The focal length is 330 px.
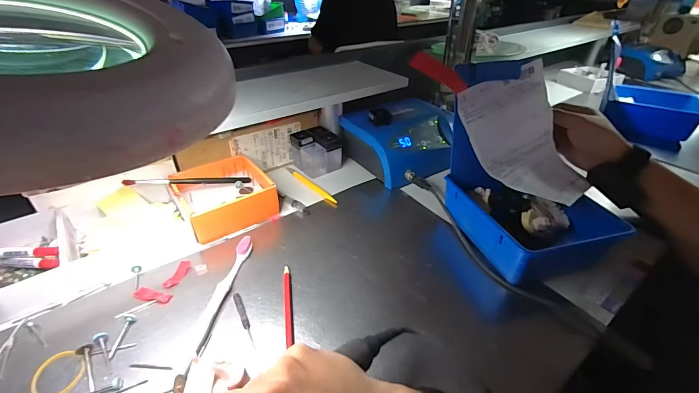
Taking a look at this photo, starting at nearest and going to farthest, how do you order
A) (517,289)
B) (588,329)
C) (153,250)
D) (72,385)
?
(72,385) → (588,329) → (517,289) → (153,250)

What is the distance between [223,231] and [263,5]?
5.602ft

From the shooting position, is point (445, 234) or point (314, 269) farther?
point (445, 234)

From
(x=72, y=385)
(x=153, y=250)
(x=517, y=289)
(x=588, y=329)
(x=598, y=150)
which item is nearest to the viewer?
(x=72, y=385)

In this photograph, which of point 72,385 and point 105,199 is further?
point 105,199

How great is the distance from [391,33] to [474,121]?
1.462 m

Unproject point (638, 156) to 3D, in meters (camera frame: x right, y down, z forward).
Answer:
(0.401, -0.055, 0.457)

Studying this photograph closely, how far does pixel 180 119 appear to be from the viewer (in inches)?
6.52

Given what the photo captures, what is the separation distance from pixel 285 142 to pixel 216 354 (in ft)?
1.224

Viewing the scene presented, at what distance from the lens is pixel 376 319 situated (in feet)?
1.142

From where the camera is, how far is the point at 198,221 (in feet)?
1.392

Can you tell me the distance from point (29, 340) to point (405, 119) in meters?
0.570

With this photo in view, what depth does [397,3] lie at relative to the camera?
8.147 ft

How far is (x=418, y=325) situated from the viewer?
34.2 centimetres

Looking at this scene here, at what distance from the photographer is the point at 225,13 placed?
1.718 m

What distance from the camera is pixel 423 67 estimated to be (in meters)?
0.437

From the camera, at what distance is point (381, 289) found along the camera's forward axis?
0.380 meters

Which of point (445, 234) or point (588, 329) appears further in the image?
point (445, 234)

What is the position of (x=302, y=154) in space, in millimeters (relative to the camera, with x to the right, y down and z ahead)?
(-81, -73, 572)

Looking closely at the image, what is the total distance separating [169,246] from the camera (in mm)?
444

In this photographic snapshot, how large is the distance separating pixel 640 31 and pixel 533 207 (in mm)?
1450

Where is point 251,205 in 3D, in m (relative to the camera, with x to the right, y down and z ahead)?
(-0.138, 0.012, 0.461)

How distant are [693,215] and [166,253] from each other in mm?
679
